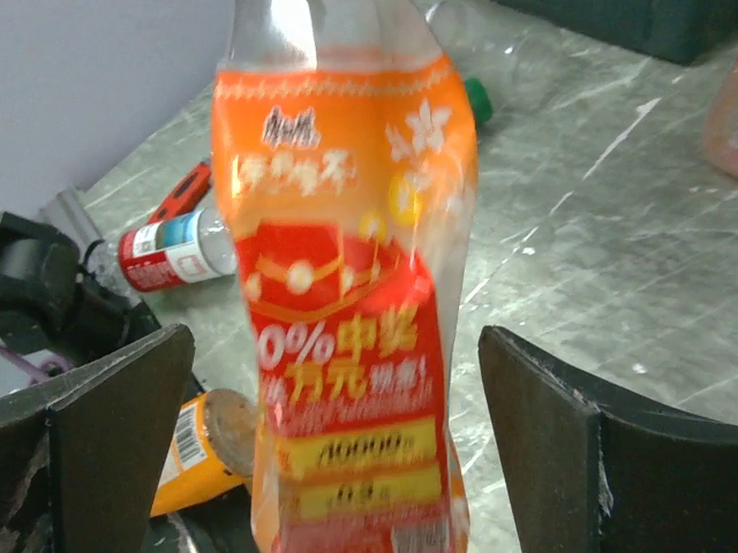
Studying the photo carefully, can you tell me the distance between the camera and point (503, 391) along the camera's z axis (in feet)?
0.418

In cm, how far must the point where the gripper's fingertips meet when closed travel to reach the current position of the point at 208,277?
32.9

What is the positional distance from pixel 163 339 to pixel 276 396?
0.051m

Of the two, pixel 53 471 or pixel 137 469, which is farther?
pixel 137 469

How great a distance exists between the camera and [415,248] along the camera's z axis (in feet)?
0.308

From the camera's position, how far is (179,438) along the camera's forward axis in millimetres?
309

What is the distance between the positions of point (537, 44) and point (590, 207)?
0.664ft

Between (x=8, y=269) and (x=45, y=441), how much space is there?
343 mm

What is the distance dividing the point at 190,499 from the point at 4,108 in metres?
0.512

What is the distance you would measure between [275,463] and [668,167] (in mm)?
388

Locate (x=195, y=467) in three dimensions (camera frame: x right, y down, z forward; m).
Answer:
(-0.106, 0.117, 0.302)

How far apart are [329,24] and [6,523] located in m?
0.099

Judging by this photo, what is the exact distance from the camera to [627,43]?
17.36 inches

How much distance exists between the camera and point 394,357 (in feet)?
0.299

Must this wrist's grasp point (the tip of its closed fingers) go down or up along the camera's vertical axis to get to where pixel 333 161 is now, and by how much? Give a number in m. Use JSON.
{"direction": "up", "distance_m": 0.039}

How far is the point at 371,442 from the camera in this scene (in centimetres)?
9.4

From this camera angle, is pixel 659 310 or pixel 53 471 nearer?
pixel 53 471

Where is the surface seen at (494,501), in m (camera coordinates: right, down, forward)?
(0.074, 0.134, 0.299)

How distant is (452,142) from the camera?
0.334ft

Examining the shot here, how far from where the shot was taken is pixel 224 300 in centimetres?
45.7

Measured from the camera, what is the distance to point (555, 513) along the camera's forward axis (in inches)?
3.75

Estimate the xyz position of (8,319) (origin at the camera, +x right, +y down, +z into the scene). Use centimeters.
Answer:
(-26.4, 3.2, 35.6)

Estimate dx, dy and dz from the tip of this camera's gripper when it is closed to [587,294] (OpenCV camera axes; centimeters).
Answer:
(16.0, -0.6, 19.7)

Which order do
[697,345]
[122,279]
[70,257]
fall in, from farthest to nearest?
[122,279]
[70,257]
[697,345]

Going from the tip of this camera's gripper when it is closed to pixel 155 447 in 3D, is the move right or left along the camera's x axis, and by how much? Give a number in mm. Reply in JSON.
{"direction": "left", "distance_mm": 43}

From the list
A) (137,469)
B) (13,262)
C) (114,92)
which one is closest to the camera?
(137,469)

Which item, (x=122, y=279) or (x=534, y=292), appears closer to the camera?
(x=534, y=292)
